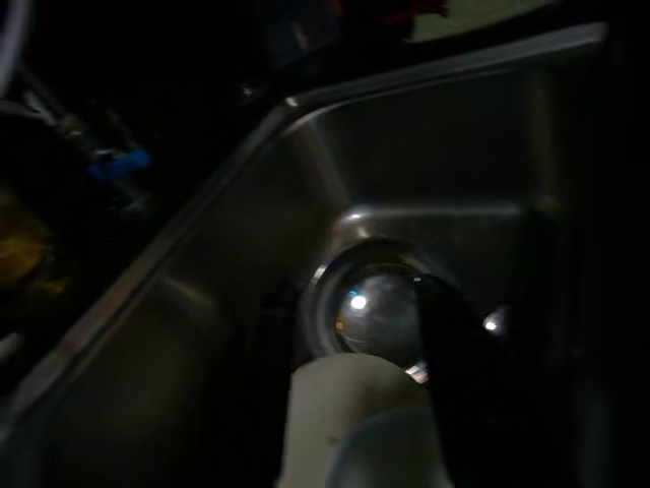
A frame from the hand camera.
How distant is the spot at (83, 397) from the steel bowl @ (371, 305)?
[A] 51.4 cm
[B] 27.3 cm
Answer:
[B] 27.3 cm
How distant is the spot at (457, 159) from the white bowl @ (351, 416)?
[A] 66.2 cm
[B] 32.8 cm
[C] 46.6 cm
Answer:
[B] 32.8 cm
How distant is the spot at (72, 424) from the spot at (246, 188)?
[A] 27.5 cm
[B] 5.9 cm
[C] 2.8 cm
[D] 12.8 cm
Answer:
[A] 27.5 cm
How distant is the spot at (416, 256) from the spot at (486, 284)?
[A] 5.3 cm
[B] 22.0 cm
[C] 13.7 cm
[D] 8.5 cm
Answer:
[D] 8.5 cm
